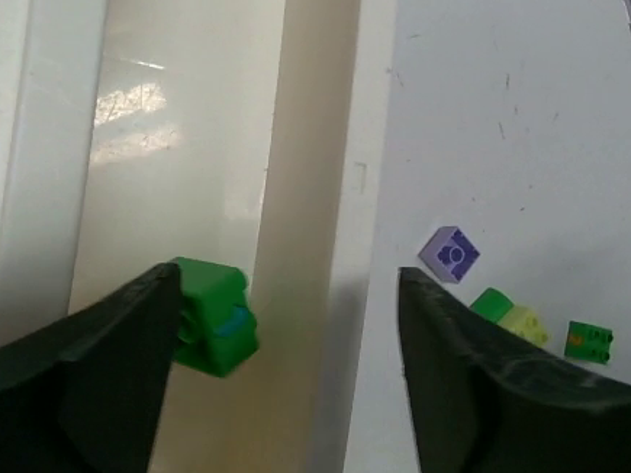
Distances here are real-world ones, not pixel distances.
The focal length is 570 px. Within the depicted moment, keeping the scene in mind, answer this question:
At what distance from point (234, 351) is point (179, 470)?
2.54 inches

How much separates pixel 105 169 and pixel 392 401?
311mm

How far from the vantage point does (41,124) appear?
0.398 feet

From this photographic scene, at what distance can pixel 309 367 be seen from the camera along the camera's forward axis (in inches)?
7.00

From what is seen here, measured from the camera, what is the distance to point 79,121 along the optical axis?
125 mm

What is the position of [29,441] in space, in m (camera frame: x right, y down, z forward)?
(-0.036, 0.026, 0.072)

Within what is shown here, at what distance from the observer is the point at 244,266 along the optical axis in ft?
0.745

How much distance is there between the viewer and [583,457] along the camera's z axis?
0.169 feet

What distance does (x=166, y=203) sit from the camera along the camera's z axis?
0.216m

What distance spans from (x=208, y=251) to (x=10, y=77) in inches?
4.31

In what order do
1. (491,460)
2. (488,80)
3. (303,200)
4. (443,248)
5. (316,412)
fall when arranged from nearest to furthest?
1. (491,460)
2. (316,412)
3. (303,200)
4. (443,248)
5. (488,80)

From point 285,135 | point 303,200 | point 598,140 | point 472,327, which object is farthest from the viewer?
point 598,140

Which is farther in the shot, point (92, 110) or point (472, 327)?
point (92, 110)

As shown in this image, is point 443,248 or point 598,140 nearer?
point 443,248

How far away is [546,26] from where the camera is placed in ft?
1.641

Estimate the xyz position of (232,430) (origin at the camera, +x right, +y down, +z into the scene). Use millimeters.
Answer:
(-32, 75, 224)

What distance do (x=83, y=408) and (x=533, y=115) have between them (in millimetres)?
483

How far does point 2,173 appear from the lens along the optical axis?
0.403ft

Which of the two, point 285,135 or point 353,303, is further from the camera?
point 285,135

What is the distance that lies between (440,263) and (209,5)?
277 millimetres

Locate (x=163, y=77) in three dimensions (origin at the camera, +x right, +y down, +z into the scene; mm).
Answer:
(-58, -61, 215)

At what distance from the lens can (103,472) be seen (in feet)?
0.322

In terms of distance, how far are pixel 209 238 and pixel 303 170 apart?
4.9 centimetres
